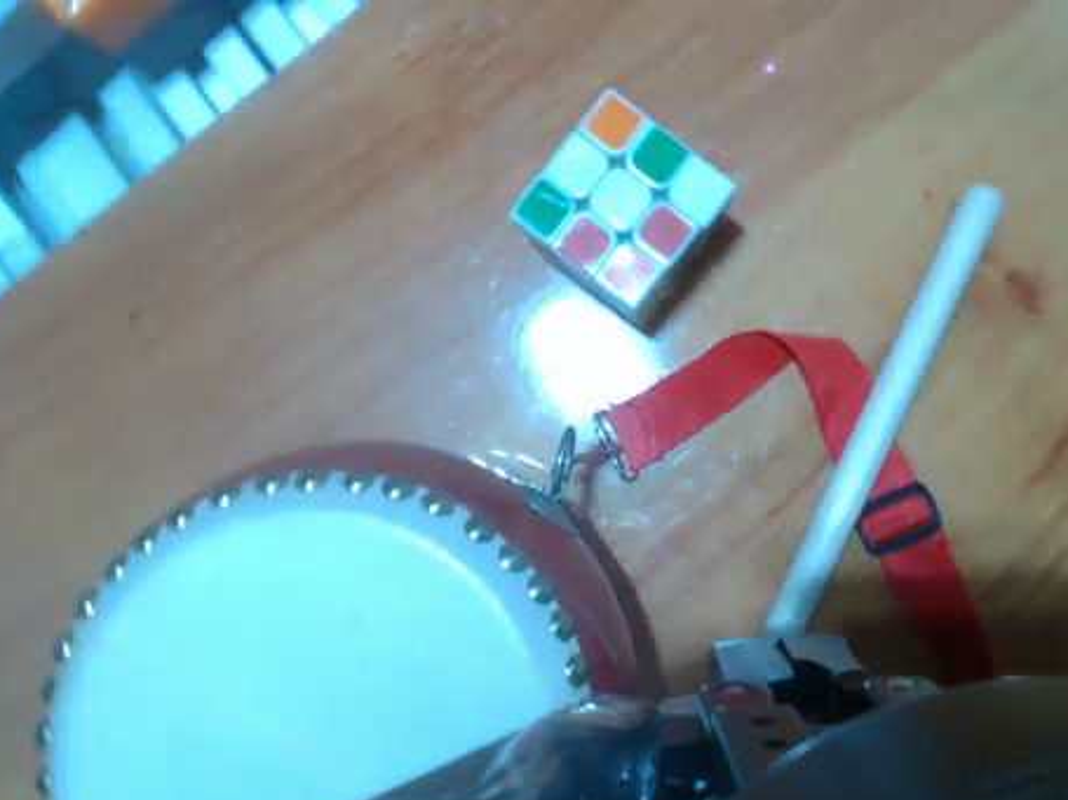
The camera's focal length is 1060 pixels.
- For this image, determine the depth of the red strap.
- 0.394 metres
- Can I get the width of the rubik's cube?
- 0.057 metres
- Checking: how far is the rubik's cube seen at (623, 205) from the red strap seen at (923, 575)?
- 0.176 metres
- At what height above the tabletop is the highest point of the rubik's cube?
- 0.057 metres
